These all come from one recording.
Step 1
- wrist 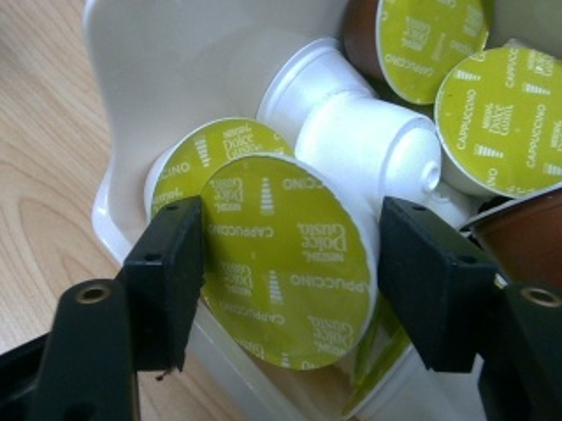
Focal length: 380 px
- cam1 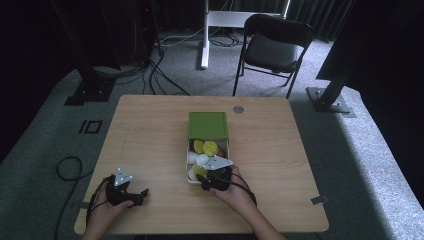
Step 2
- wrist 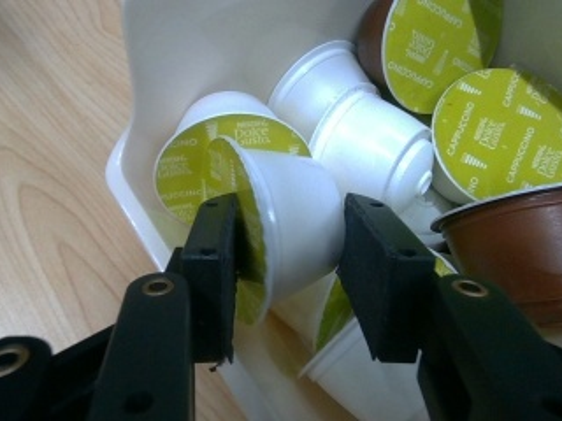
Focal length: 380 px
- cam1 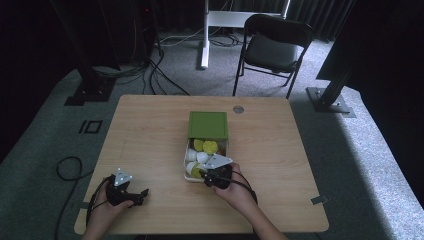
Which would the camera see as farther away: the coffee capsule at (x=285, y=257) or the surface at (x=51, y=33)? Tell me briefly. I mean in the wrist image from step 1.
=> The surface at (x=51, y=33), I'd say.
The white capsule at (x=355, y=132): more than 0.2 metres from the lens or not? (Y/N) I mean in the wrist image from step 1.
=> N
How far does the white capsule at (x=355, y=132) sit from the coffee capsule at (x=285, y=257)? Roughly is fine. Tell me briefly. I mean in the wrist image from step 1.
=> Roughly 0.05 metres.
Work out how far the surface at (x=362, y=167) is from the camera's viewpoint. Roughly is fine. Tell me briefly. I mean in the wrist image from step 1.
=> 0.12 metres from the camera.
